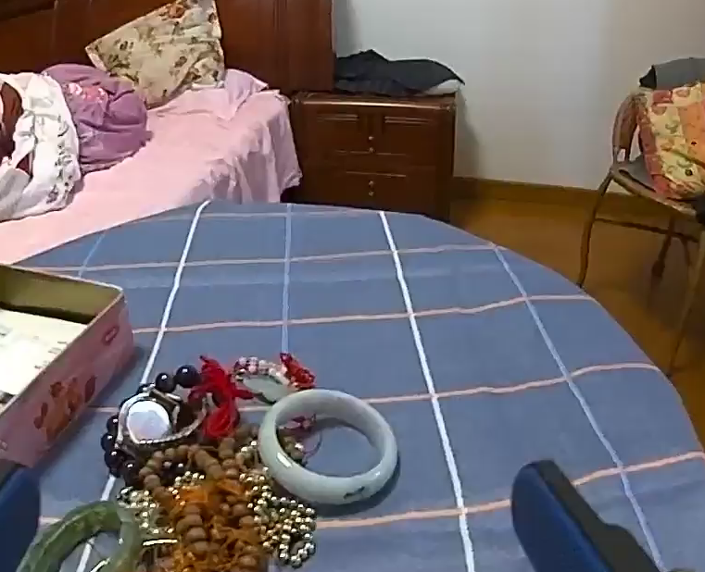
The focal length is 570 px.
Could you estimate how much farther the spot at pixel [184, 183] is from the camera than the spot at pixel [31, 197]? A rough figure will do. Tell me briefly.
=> The spot at pixel [184, 183] is farther by 17 centimeters.
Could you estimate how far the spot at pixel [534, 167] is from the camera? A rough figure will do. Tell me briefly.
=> Close to 214 centimeters.
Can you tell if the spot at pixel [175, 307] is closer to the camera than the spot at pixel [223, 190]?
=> yes
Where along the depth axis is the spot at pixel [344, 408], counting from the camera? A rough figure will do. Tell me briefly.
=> Roughly 31 centimeters from the viewpoint.
